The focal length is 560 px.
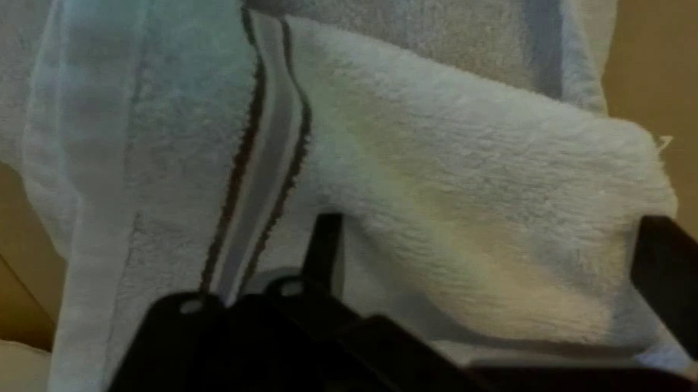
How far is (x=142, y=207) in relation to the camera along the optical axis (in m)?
0.168

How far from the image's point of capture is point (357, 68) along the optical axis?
0.503ft

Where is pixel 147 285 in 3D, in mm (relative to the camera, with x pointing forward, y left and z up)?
(183, 64, -28)

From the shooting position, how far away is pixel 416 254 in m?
0.158

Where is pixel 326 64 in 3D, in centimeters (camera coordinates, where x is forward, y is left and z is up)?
(15.4, 0.6, 3.6)

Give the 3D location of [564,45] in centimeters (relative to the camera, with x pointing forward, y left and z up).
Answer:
(16.6, -6.5, 4.6)

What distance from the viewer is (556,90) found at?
0.178 meters

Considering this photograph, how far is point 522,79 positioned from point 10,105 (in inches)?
6.71

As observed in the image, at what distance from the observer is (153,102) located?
146 millimetres

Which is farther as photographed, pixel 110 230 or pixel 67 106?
pixel 110 230

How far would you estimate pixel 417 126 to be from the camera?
0.152m

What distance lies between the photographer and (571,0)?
15.7 cm

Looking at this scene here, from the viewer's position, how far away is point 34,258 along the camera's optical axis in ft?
0.899

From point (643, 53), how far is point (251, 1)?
133mm

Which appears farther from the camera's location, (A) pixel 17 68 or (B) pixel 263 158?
(A) pixel 17 68

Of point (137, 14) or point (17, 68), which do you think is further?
point (17, 68)

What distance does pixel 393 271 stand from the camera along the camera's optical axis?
0.545 ft

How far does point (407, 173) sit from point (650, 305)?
7.5 cm

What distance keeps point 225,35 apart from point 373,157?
50 mm

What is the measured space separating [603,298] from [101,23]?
155mm

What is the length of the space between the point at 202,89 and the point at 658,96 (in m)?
0.159
